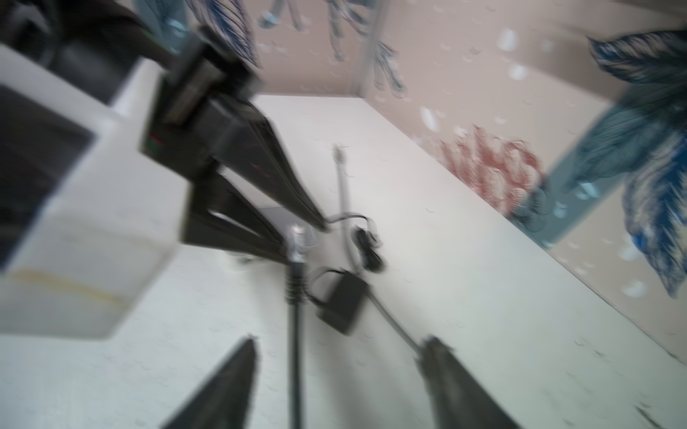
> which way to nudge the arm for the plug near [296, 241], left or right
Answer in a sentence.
In the photo, the plug near [296, 241] is found to the left of the gripper.
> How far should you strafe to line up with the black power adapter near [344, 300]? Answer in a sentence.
Measured left/right from the fingertips, the black power adapter near [344, 300] sits 0.4 cm to the right.
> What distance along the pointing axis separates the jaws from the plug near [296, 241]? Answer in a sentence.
The forward distance from the fingertips along the gripper's pointing direction to the plug near [296, 241] is 5.9 cm.
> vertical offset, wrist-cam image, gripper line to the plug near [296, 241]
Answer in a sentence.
From the hand camera's perspective, the plug near [296, 241] is offset from the gripper centerline by 0.7 cm up.
